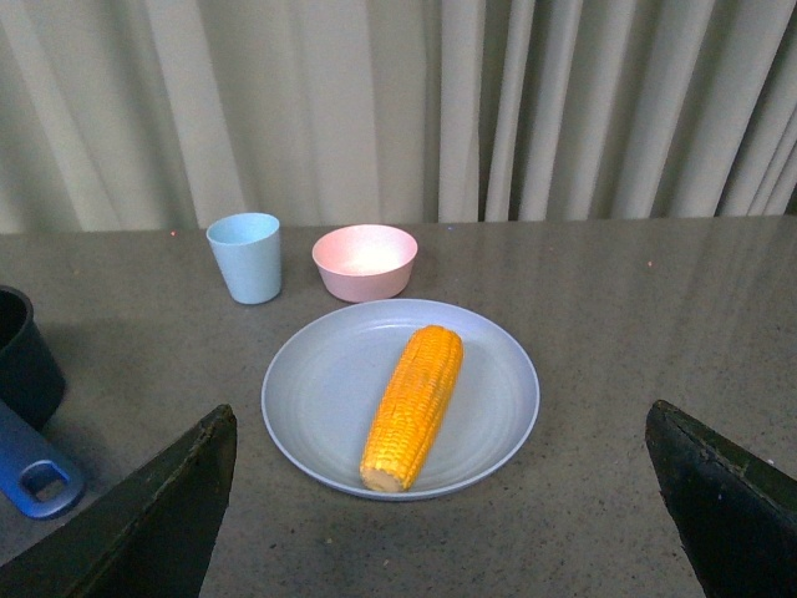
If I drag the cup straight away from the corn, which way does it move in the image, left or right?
left

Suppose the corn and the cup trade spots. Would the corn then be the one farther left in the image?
yes

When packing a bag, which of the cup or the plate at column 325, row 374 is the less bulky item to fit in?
the cup

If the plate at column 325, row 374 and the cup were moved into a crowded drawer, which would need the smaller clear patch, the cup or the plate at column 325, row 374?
the cup

